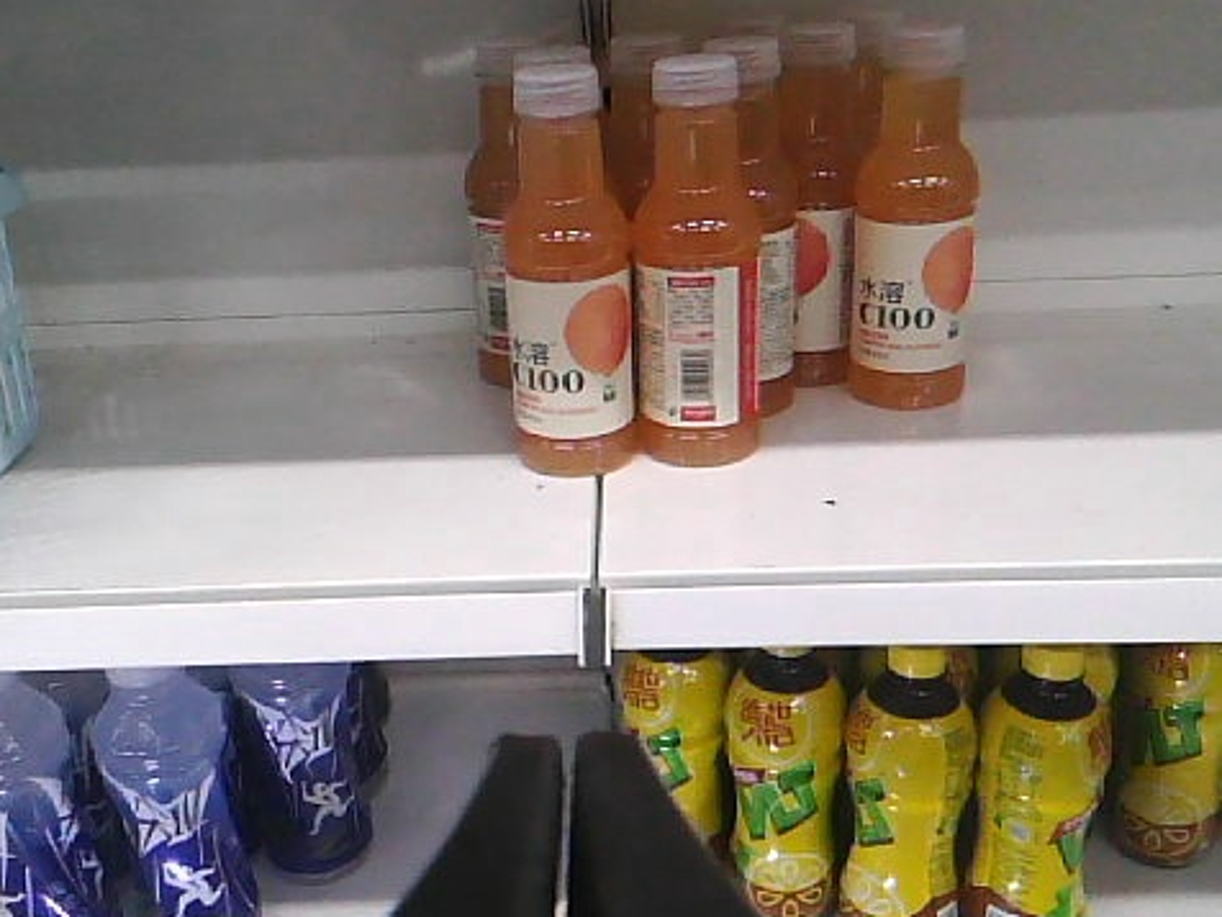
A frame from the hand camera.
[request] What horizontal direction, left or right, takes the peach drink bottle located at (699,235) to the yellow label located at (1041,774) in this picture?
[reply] Right
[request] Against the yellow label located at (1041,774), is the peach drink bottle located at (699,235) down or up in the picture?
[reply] Up
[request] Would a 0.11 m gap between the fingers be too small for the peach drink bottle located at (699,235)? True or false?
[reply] False
